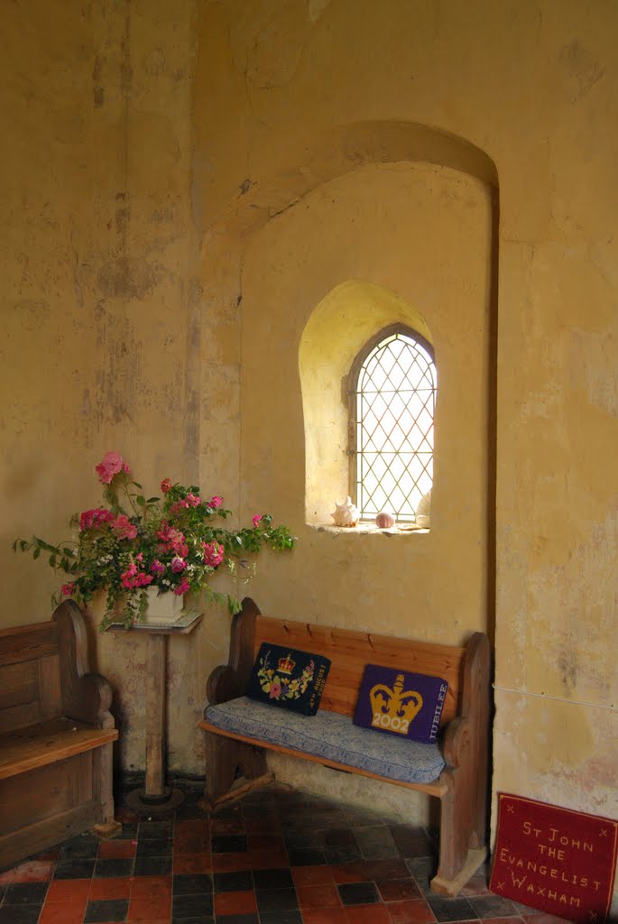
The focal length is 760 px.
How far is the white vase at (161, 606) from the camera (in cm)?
437.1
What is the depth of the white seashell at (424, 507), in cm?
474.2
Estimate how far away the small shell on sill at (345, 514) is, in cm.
485.9
